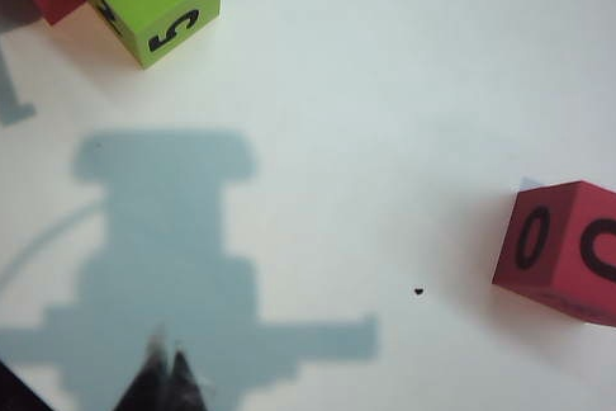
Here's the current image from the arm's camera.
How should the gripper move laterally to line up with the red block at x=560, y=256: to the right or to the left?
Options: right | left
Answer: right
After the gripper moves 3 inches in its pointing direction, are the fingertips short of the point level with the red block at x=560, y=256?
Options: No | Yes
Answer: Yes
